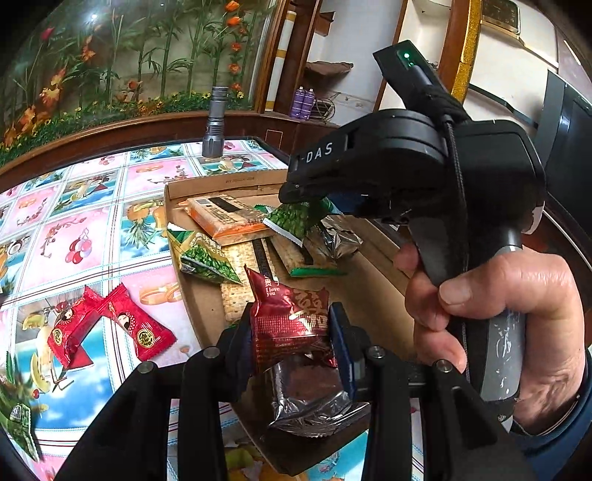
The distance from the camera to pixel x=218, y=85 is 1016 millimetres.
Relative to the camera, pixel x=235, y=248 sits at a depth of 198 millimetres.
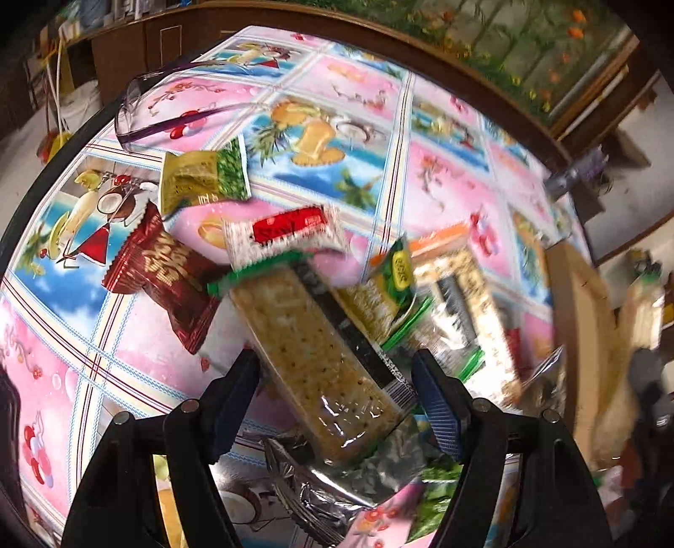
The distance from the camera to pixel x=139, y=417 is 94 millimetres.
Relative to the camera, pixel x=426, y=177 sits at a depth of 221 millimetres.
